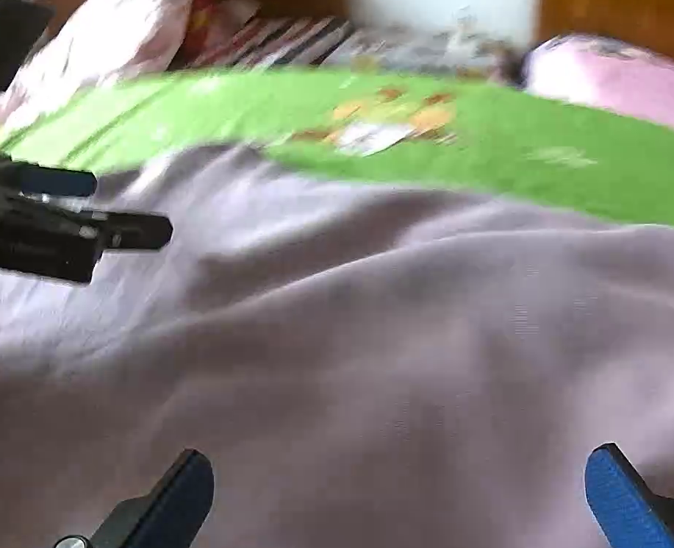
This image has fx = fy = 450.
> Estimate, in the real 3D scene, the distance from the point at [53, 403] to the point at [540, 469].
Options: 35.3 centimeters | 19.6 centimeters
19.6 centimeters
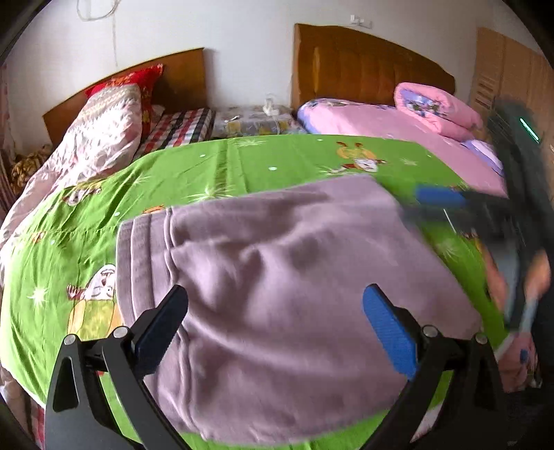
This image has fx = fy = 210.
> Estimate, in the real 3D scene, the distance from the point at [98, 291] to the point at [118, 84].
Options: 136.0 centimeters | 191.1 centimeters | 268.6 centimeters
136.0 centimeters
